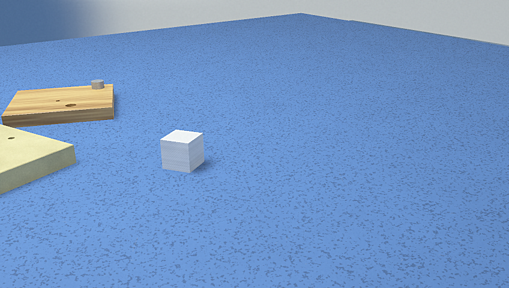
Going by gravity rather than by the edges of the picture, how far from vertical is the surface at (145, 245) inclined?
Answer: 90 deg.
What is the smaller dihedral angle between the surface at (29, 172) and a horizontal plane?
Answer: 90 deg.
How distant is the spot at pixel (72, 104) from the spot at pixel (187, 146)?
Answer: 18.8cm.
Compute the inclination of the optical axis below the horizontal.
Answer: 21 deg.
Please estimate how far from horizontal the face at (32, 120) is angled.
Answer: 90 deg.
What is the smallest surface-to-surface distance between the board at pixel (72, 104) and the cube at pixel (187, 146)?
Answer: 12.2cm.
